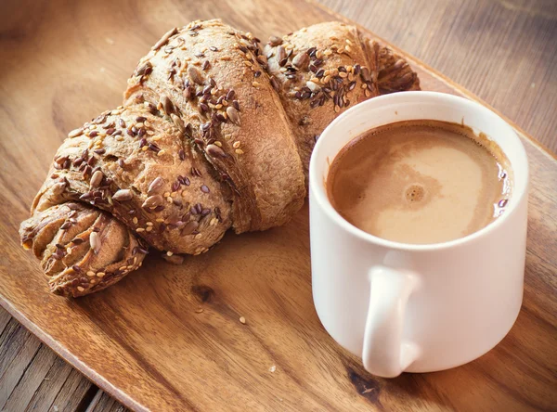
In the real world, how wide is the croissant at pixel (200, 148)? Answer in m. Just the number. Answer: 0.087
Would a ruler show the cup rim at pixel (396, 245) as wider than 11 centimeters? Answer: No
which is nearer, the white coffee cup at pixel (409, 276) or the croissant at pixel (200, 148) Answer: white coffee cup
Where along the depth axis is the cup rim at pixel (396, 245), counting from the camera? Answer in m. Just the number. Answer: 0.384
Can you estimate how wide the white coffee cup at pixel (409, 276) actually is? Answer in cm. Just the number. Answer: 7.8
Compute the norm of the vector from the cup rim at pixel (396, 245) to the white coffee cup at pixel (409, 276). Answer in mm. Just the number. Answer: 13
